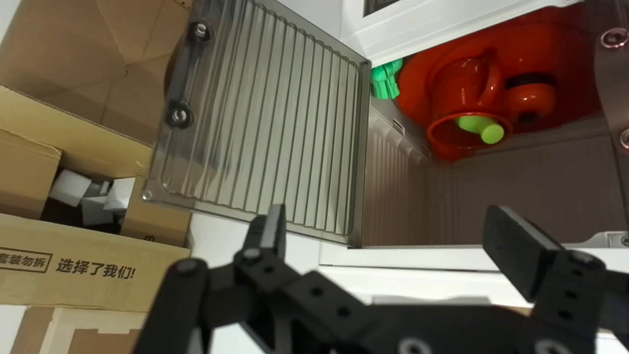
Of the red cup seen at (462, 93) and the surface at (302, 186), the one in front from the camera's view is the surface at (302, 186).
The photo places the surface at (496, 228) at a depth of 15.1 centimetres.
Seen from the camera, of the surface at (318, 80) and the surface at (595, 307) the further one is the surface at (318, 80).
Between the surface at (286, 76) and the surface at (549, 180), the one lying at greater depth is the surface at (549, 180).
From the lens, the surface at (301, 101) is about 32.9 centimetres away.
